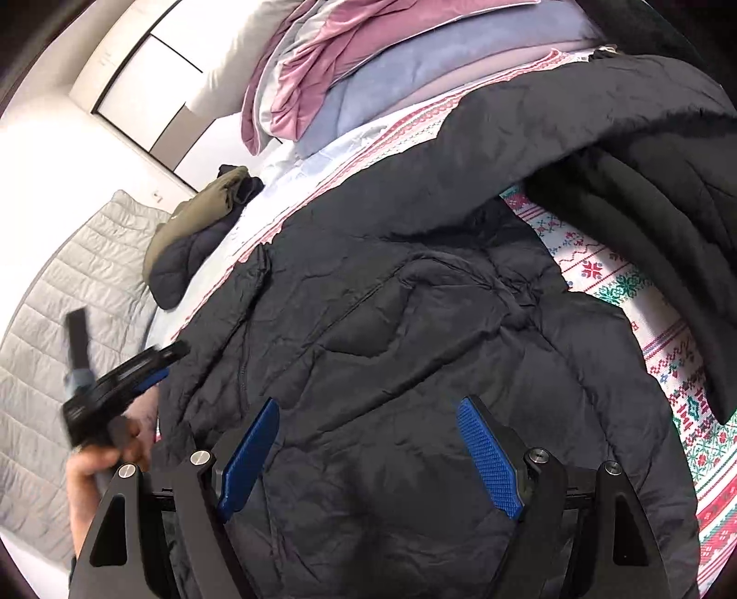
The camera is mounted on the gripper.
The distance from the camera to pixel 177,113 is 1.277 m.
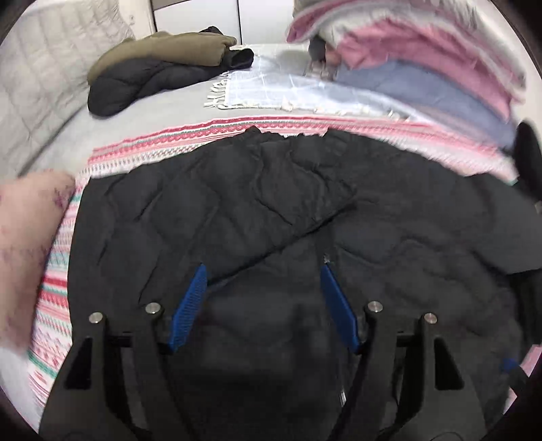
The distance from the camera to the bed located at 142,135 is 0.386 m.
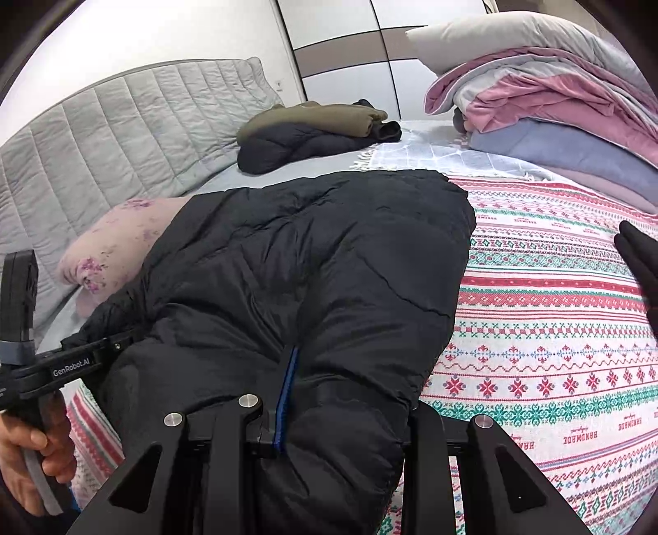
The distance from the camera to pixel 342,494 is 0.057 m.
